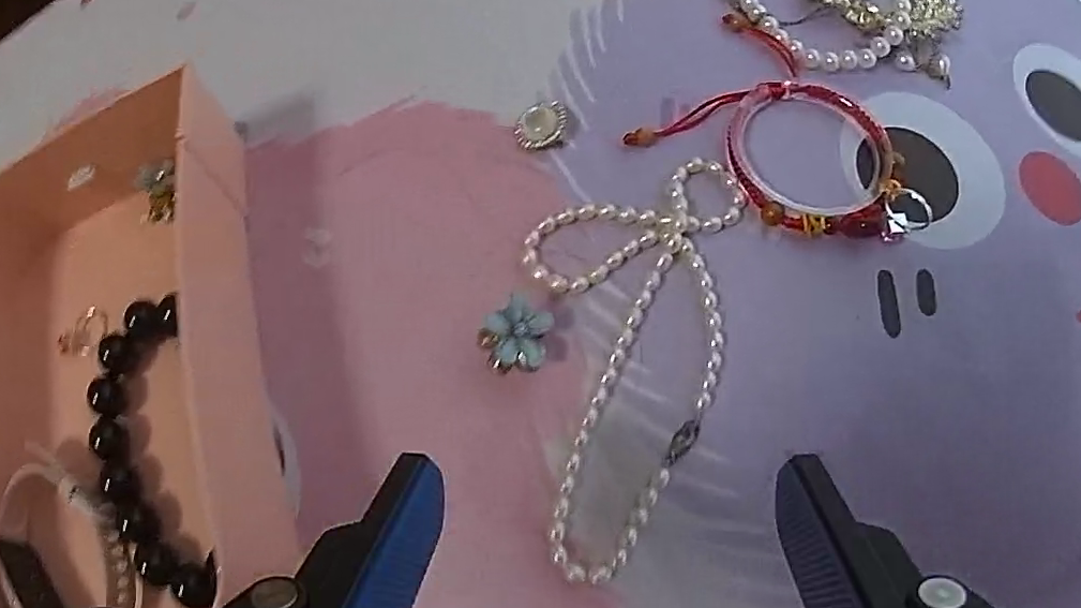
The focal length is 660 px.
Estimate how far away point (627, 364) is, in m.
0.187
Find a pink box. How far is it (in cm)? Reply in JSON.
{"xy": [199, 209], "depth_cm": 16.8}
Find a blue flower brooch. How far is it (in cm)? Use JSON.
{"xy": [515, 334], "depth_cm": 18.4}
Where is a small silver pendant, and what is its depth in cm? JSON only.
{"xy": [541, 124], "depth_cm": 21.9}
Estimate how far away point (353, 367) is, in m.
0.187
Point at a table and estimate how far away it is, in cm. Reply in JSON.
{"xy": [1057, 415], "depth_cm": 17.7}
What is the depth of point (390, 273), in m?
0.200
